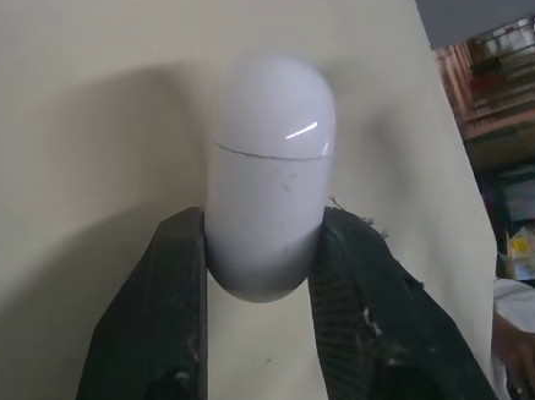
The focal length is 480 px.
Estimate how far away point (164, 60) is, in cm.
11.4
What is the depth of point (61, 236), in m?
0.083
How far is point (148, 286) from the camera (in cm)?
6.7
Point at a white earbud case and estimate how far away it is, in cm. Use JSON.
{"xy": [268, 175], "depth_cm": 7.6}
